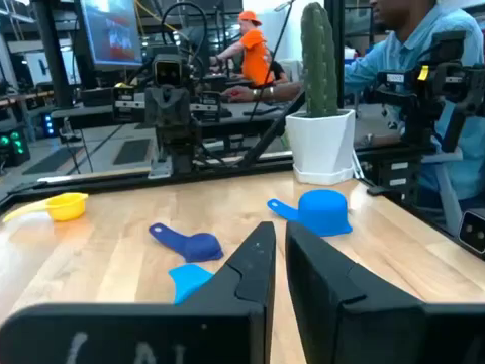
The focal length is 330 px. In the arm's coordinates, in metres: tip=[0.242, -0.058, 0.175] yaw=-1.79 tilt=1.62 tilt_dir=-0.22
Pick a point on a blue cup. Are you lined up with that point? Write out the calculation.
Blue cup: pixel (322, 212)
Going straight down, the gripper lands: below the picture
Gap right in the picture ≈ 0.082 m
Gap up in the picture ≈ 0.340 m
Picture right, in the arm's axes = (cos(yaw), sin(yaw)) = (cos(-1.79), sin(-1.79)) = (-0.217, -0.976)
Picture up, in the arm's axes = (-sin(yaw), cos(yaw)) = (0.976, -0.217)
Move = gap right × picture right + gap up × picture up = 0.082 × (-0.217, -0.976) + 0.340 × (0.976, -0.217) = (0.314, -0.154) m
Goal = tip + move = (0.242, -0.058) + (0.314, -0.154) = (0.556, -0.212) m
Distance to move = √(0.314² + (-0.154)²) = 0.350 m
Lined up (within 0.02 m)? 0.350 ≥ 0.02, so no
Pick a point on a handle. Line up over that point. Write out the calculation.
Handle: pixel (278, 206)
Going straight down, the gripper lands: below the picture
Gap right in the picture ≈ 0.024 m
Gap up in the picture ≈ 0.423 m
Picture right, in the arm's axes = (cos(yaw), sin(yaw)) = (cos(-1.79), sin(-1.79)) = (-0.217, -0.976)
Picture up, in the arm's axes = (-sin(yaw), cos(yaw)) = (0.976, -0.217)
Move = gap right × picture right + gap up × picture up = 0.024 × (-0.217, -0.976) + 0.423 × (0.976, -0.217) = (0.408, -0.115) m
Goal = tip + move = (0.242, -0.058) + (0.408, -0.115) = (0.650, -0.173) m
Distance to move = √(0.408² + (-0.115)²) = 0.424 m
Already lined up (within 0.02 m)? 0.424 ≥ 0.02, so no
